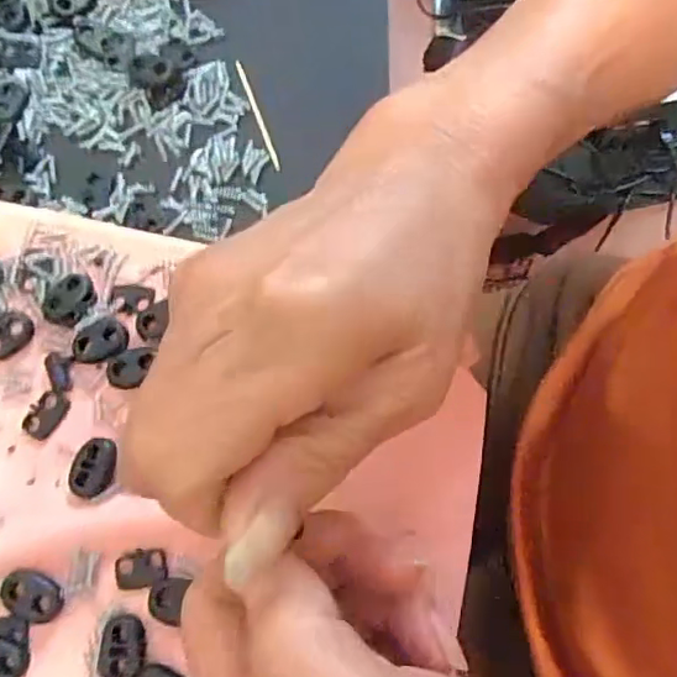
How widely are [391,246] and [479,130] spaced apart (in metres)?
0.06

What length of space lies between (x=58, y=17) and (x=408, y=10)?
147.8cm

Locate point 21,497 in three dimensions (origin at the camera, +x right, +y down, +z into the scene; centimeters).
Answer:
(-11.5, 5.8, 25.6)

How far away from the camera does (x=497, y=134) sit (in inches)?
7.59

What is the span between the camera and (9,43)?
0.32m

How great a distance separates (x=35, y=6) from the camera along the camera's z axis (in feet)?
1.07

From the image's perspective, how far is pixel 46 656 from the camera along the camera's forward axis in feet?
0.78

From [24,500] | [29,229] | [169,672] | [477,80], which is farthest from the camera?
[29,229]

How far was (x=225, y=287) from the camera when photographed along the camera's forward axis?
15.2 cm

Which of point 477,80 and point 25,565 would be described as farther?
point 25,565

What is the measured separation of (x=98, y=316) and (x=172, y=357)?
140 millimetres

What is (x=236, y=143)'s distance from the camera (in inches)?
11.58

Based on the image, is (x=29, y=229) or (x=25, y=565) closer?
(x=25, y=565)

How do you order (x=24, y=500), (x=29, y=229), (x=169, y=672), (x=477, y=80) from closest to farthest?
(x=477, y=80), (x=169, y=672), (x=24, y=500), (x=29, y=229)

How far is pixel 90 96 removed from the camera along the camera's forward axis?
311 mm

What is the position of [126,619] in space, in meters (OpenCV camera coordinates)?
(-0.072, 0.095, 0.237)

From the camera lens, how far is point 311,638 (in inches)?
5.68

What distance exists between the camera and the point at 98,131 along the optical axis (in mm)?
306

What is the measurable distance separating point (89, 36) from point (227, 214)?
0.373 ft

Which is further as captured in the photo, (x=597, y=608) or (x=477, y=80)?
(x=597, y=608)

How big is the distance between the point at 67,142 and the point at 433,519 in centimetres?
22.2

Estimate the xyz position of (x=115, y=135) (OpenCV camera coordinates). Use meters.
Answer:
(-0.097, -0.088, 0.304)

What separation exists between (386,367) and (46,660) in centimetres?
16.9
